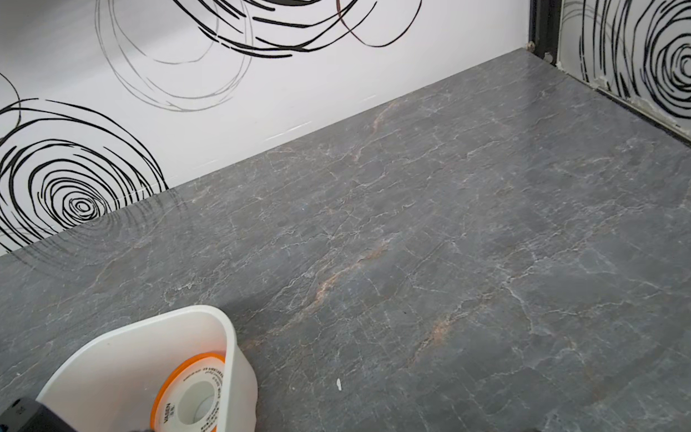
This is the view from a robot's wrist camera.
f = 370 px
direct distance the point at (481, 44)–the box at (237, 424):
56.4 cm.
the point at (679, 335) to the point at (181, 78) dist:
59.0 cm.
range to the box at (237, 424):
22.4 cm.
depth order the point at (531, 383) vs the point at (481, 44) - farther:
The point at (481, 44).
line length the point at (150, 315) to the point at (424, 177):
33.0 cm.
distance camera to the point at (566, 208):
32.7 cm.
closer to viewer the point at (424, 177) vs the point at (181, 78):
The point at (424, 177).
